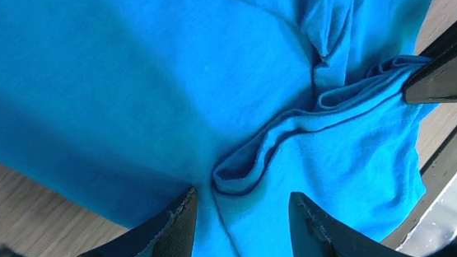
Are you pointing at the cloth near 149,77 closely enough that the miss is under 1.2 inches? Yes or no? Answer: No
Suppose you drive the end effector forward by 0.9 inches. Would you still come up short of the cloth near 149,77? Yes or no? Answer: No
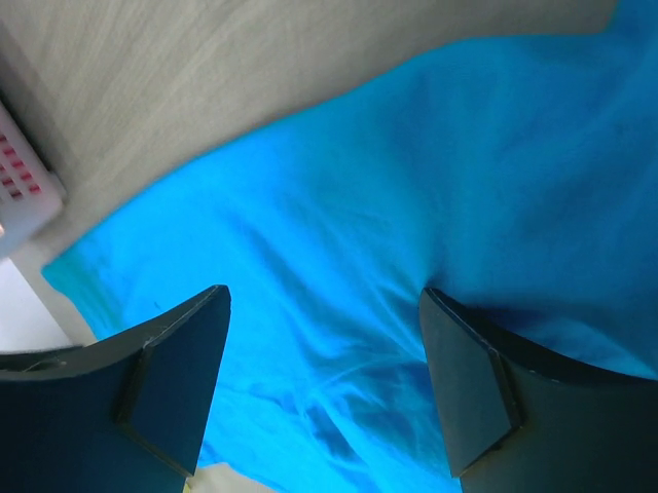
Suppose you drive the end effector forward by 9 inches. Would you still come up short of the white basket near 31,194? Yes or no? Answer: No
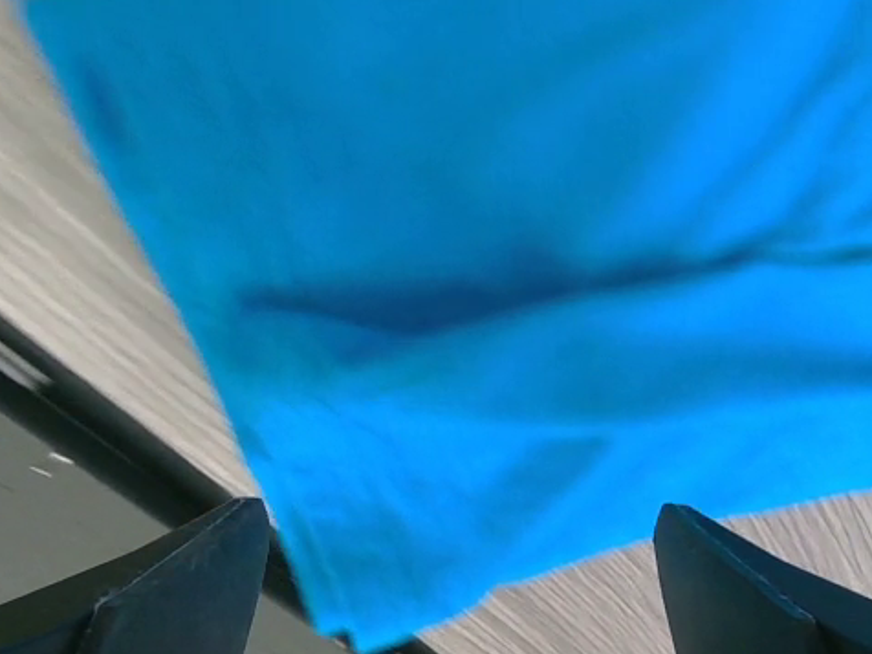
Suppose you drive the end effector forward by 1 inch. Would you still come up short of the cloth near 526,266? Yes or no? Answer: Yes
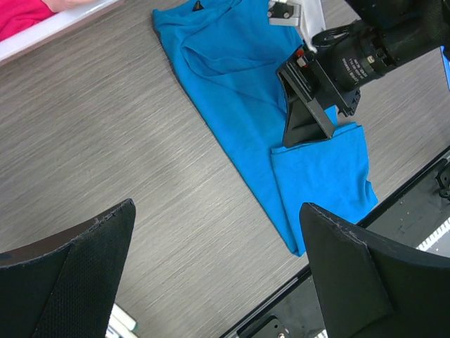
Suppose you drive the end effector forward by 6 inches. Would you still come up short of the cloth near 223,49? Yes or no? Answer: Yes
